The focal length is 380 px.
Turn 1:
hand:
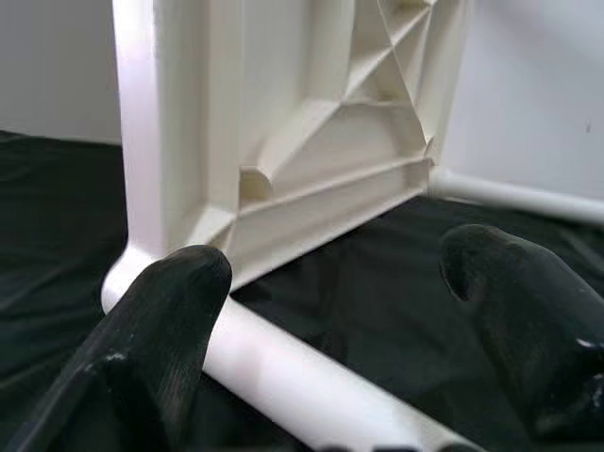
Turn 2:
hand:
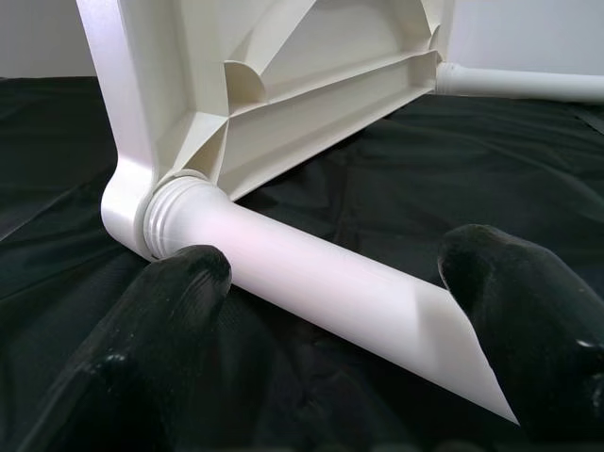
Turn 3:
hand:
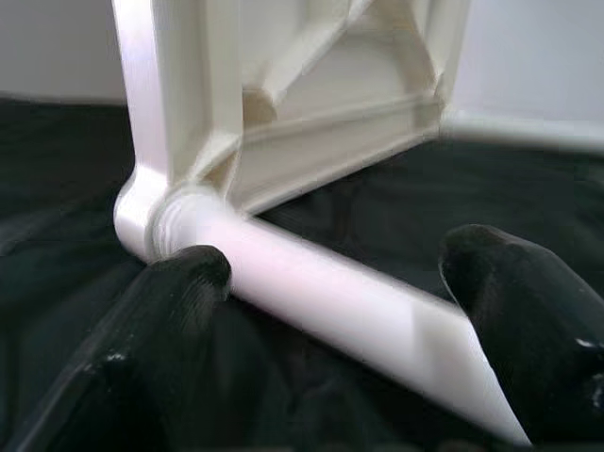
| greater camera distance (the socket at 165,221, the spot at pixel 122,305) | The socket at 165,221 |
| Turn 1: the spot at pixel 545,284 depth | 66 mm |
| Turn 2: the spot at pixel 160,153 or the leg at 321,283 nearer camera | The leg at 321,283 |
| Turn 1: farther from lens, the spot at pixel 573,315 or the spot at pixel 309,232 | The spot at pixel 309,232 |
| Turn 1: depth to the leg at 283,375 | 158 mm |
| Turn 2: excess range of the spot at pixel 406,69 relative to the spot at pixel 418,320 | 347 mm |
